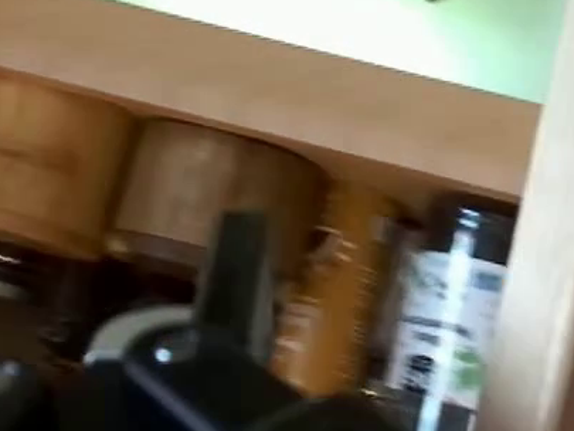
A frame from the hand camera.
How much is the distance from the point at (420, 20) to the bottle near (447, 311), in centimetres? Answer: 33.9
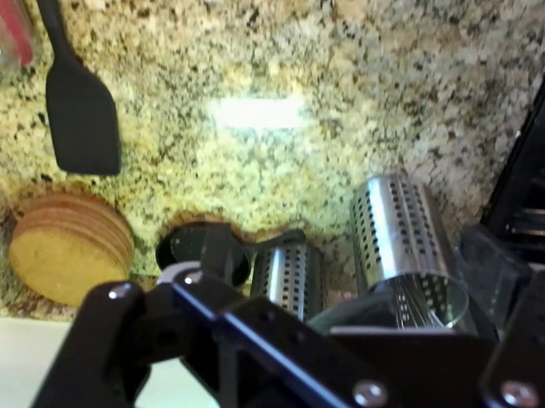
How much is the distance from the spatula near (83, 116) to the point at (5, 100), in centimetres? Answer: 11.1
